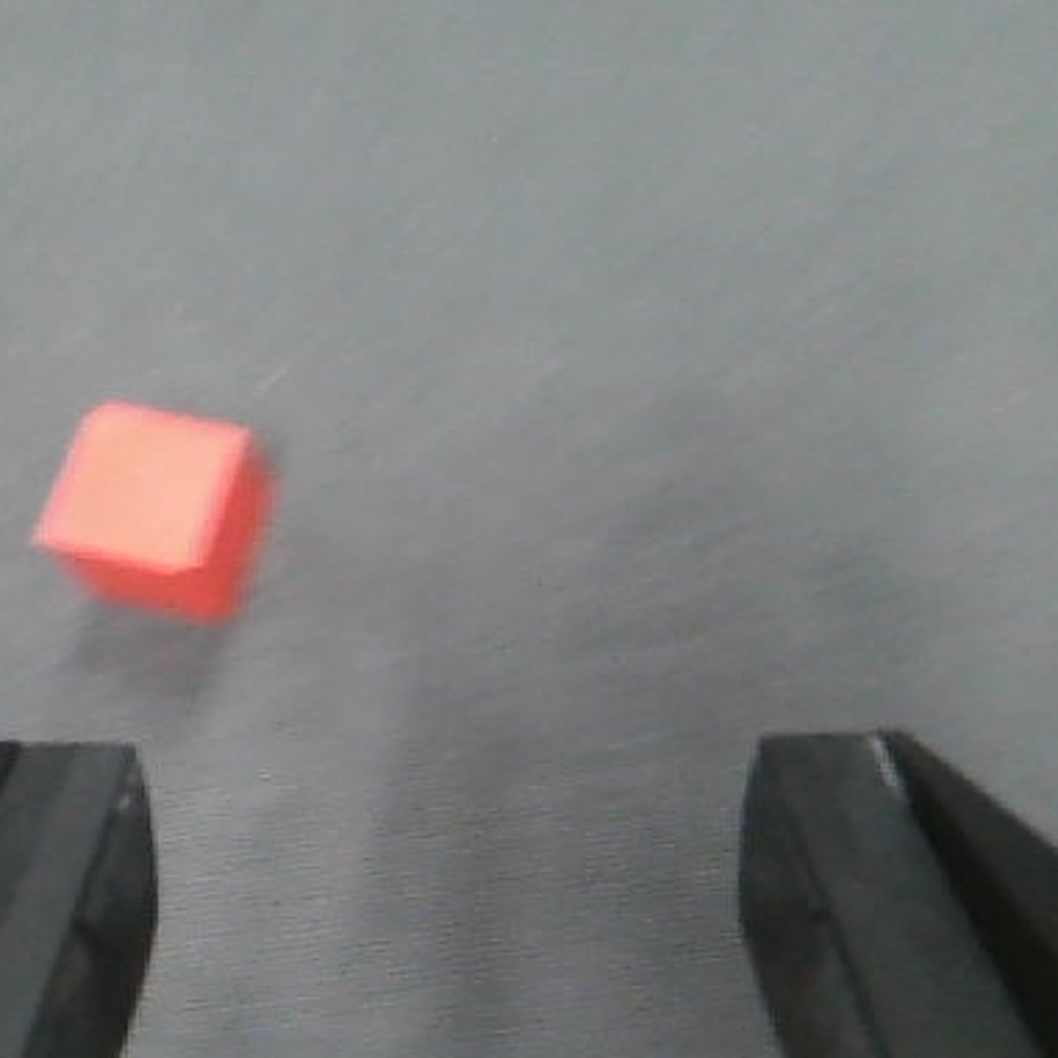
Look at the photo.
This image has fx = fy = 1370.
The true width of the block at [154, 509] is 2.0 inches.
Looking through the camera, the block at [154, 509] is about 12.0 inches away.
